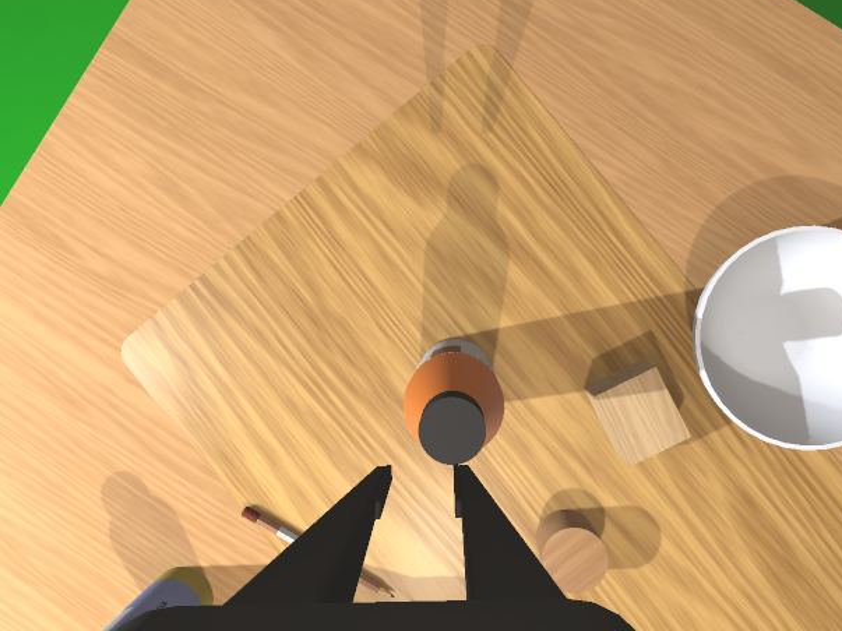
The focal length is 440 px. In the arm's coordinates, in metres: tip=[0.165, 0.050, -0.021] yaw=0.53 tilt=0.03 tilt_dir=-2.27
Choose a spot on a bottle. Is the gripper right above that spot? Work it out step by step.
Bottle: pixel (453, 409)
Where the gripper would land: (429, 438)
Offset right in the image: about 0.011 m
Offset up in the image: about 0.012 m
Image right, in the arm's axes = (cos(yaw), sin(yaw)) = (cos(0.53), sin(0.53)) = (0.863, 0.506)
Image up, in the arm's axes = (-sin(yaw), cos(yaw)) = (-0.506, 0.863)
Move = offset right * image right + offset up * image up = 0.011 * (0.863, 0.506) + 0.012 * (-0.506, 0.863) = (0.003, 0.016) m
New position = tip + move = (0.165, 0.050) + (0.003, 0.016) = (0.168, 0.066) m
Length of the move = sqrt(0.003^2 + 0.016^2) = 0.016 m
Lined up (within 0.02 m)? 0.016 < 0.02, so yes
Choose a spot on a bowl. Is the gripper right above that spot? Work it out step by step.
Bowl: pixel (800, 338)
Where the gripper would land: (429, 438)
Offset right in the image: about 0.263 m
Offset up in the image: about 0.026 m
Image right, in the arm's axes = (cos(yaw), sin(yaw)) = (cos(0.53), sin(0.53)) = (0.863, 0.506)
Image up, in the arm's axes = (-sin(yaw), cos(yaw)) = (-0.506, 0.863)
Move = offset right * image right + offset up * image up = 0.263 * (0.863, 0.506) + 0.026 * (-0.506, 0.863) = (0.214, 0.156) m
New position = tip + move = (0.165, 0.050) + (0.214, 0.156) = (0.379, 0.206) m
Length of the move = sqrt(0.214^2 + 0.156^2) = 0.265 m
Lined up (within 0.02 m)? 0.265 >= 0.02, so no
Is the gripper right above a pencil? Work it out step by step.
Pencil: pixel (291, 536)
Where the gripper would land: (429, 438)
Offset right in the image: about -0.117 m
Offset up in the image: about -0.118 m
Image right, in the arm's axes = (cos(yaw), sin(yaw)) = (cos(0.53), sin(0.53)) = (0.863, 0.506)
Image up, in the arm's axes = (-sin(yaw), cos(yaw)) = (-0.506, 0.863)
Move = offset right * image right + offset up * image up = -0.117 * (0.863, 0.506) + (-0.118) * (-0.506, 0.863) = (-0.041, -0.161) m
New position = tip + move = (0.165, 0.050) + (-0.041, -0.161) = (0.124, -0.111) m
Length of the move = sqrt((-0.041)^2 + (-0.161)^2) = 0.166 m
Lined up (within 0.02 m)? 0.166 >= 0.02, so no
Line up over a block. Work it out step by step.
Block: pixel (637, 412)
Where the gripper would land: (429, 438)
Offset right in the image: about 0.135 m
Offset up in the image: about -0.021 m (measured in the arm's xy plane; from this camera angle, the point appears above the landing spot)
Image right, in the arm's axes = (cos(yaw), sin(yaw)) = (cos(0.53), sin(0.53)) = (0.863, 0.506)
Image up, in the arm's axes = (-sin(yaw), cos(yaw)) = (-0.506, 0.863)
Move = offset right * image right + offset up * image up = 0.135 * (0.863, 0.506) + (-0.021) * (-0.506, 0.863) = (0.127, 0.050) m
New position = tip + move = (0.165, 0.050) + (0.127, 0.050) = (0.292, 0.100) m
Length of the move = sqrt(0.127^2 + 0.050^2) = 0.136 m
Lined up before the move (within 0.02 m)? 0.136 >= 0.02, so no
